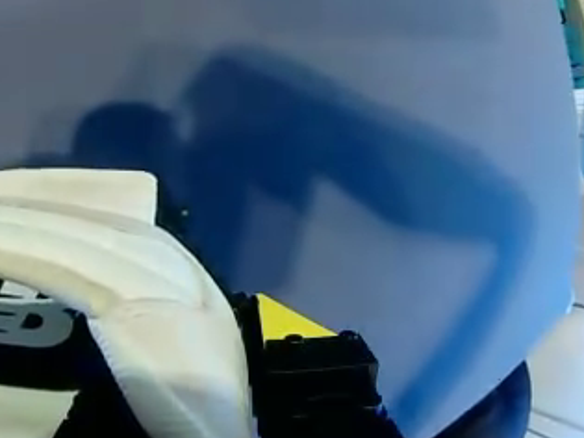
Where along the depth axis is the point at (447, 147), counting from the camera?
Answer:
38 cm
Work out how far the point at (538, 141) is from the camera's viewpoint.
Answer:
50 cm
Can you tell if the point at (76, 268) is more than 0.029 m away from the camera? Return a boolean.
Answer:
true
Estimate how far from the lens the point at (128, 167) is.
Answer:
23 cm
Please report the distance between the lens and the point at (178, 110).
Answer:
24 cm
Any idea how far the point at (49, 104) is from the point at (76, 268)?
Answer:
19 cm
